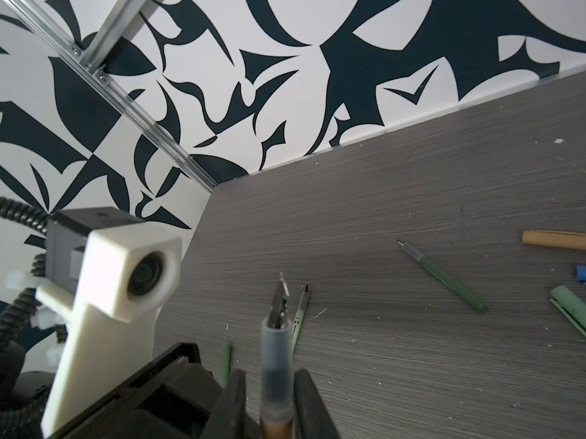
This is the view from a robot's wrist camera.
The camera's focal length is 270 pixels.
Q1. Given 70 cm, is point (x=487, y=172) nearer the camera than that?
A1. Yes.

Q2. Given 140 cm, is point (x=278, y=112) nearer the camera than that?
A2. Yes.

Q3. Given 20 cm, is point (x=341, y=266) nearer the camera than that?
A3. No.

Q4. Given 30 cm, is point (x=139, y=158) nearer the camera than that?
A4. No.

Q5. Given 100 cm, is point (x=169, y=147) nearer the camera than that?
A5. Yes.

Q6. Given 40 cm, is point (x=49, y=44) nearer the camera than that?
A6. No.

